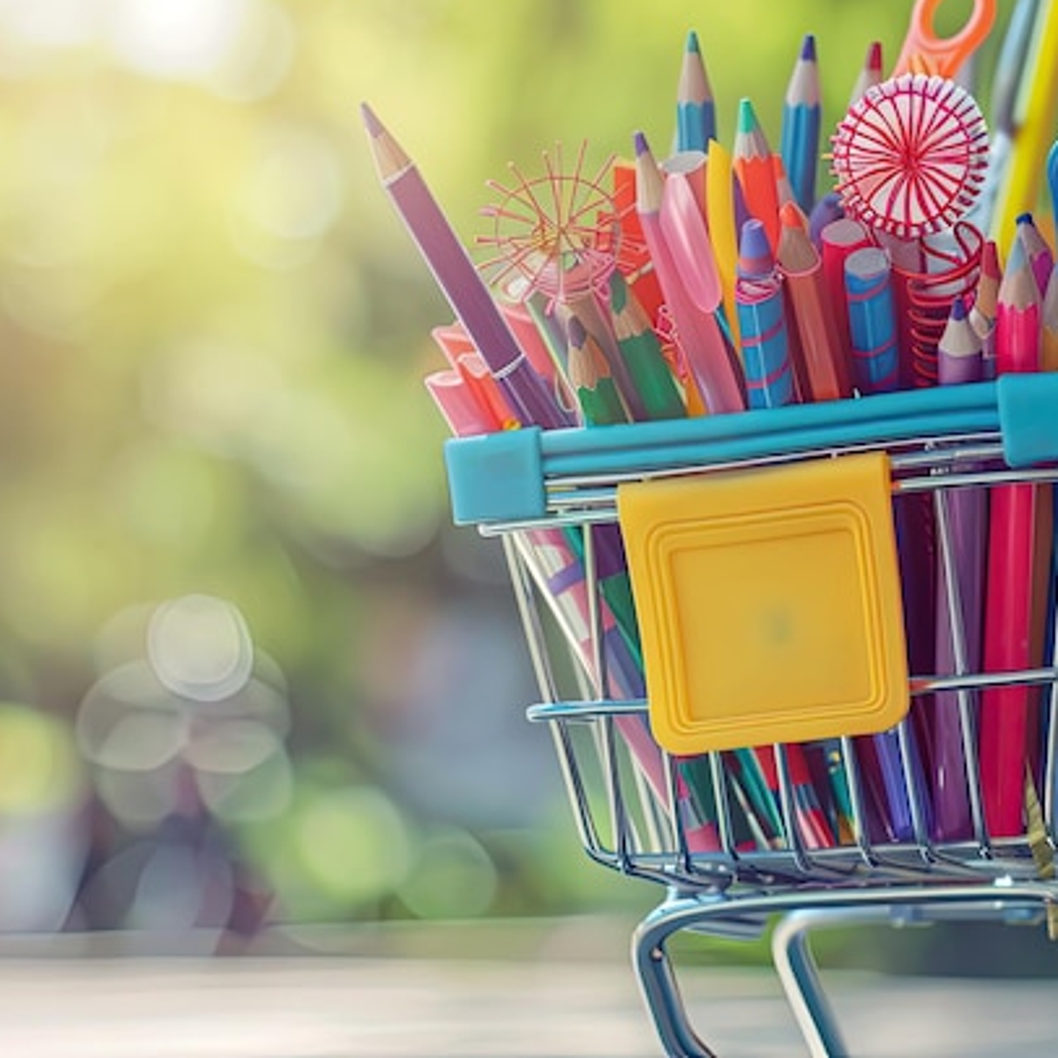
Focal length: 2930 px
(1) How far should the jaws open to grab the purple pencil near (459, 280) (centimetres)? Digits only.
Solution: 1
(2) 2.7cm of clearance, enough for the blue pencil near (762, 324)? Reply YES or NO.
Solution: YES
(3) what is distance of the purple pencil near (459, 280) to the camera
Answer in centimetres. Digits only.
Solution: 67
